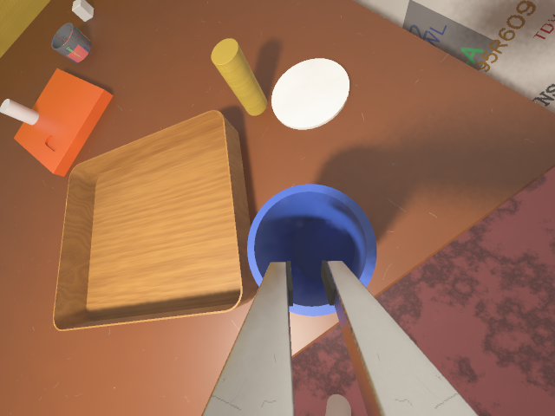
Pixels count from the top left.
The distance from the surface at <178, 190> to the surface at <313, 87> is 0.20 m.
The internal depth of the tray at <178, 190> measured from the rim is 0.03 m.
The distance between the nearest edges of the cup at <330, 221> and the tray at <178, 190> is 0.04 m.
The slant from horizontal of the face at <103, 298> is 0°.
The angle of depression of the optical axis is 68°.
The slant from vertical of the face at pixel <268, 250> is 1°.
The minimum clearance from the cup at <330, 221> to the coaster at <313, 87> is 0.10 m.
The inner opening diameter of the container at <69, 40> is 0.05 m.
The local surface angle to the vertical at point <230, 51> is 90°.
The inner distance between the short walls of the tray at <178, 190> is 0.24 m.
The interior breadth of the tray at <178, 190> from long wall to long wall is 0.20 m.
